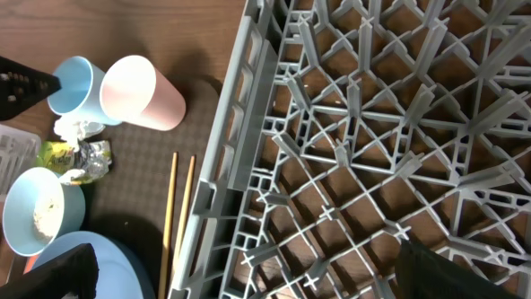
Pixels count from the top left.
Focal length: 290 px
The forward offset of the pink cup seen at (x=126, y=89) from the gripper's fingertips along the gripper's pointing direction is 28.8 cm.
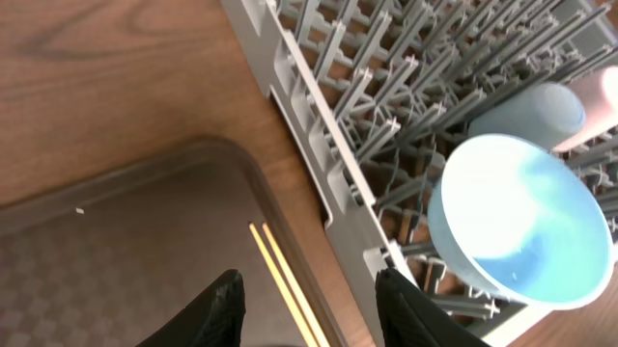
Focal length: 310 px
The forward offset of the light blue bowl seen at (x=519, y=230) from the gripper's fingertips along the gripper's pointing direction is 13.0 cm.
